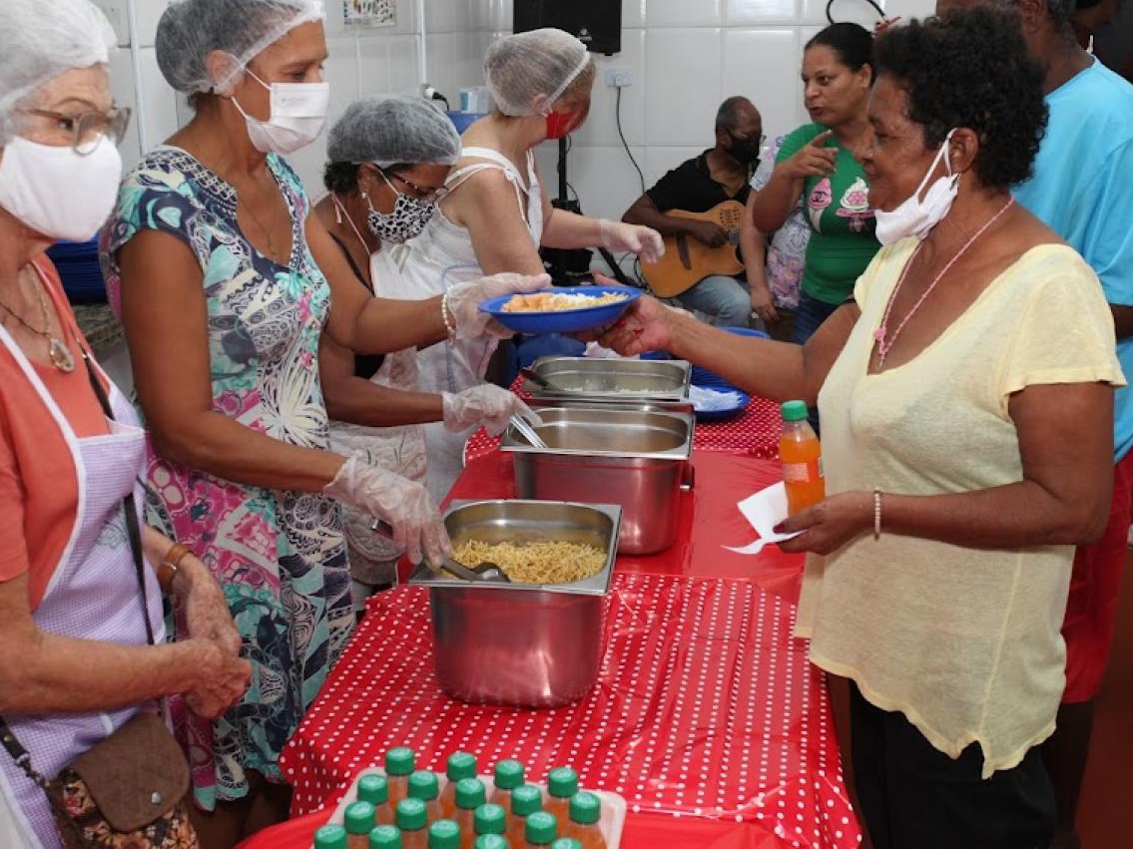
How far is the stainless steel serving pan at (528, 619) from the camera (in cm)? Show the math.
Endpoints: (411, 582), (611, 582)
Real span ≈ 26.0 cm
Apparent span = 611 − 411 = 200 px
Focal length ≈ 1130 px
Depth = focal length × real span ÷ apparent span = 1130 × 26.0 ÷ 200 = 146.9 cm
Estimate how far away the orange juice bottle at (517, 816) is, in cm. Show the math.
Endpoints: (528, 784), (520, 848)
Real span ≈ 6.4 cm
Apparent span = √((528 − 520)² + (848 − 784)²) = 64 px
Depth = focal length × real span ÷ apparent span = 1130 × 6.4 ÷ 64 = 113.0 cm
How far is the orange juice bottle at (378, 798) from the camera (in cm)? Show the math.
Endpoints: (370, 771), (378, 824)
Real span ≈ 5.3 cm
Apparent span = √((378 − 370)² + (824 − 771)²) = 54 px
Depth = focal length × real span ÷ apparent span = 1130 × 5.3 ÷ 54 = 110.9 cm
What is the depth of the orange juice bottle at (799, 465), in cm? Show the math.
Endpoints: (792, 400), (808, 508)
Real span ≈ 19.5 cm
Apparent span = √((808 − 792)² + (508 − 400)²) = 109 px
Depth = focal length × real span ÷ apparent span = 1130 × 19.5 ÷ 109 = 202.2 cm
